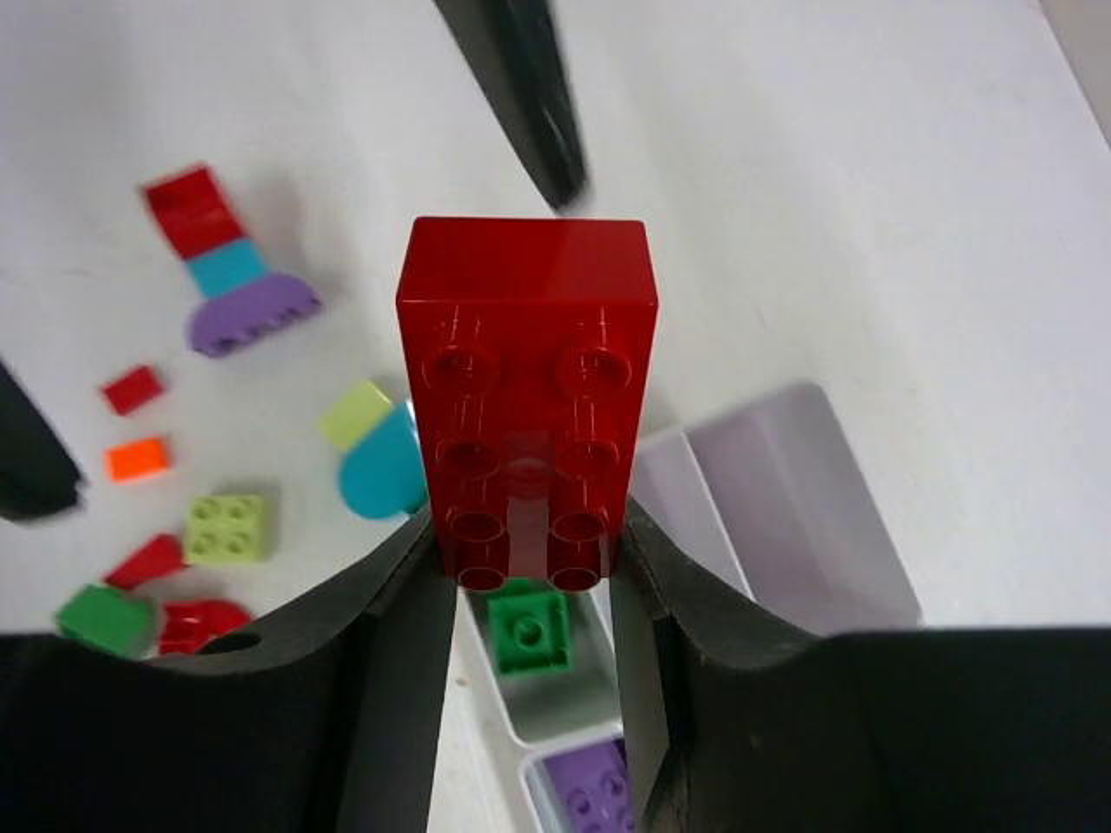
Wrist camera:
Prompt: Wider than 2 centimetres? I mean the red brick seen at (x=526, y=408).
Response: Yes

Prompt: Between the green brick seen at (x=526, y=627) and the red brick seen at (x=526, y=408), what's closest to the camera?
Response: Of the red brick seen at (x=526, y=408) and the green brick seen at (x=526, y=627), the one nearer the lens is the red brick.

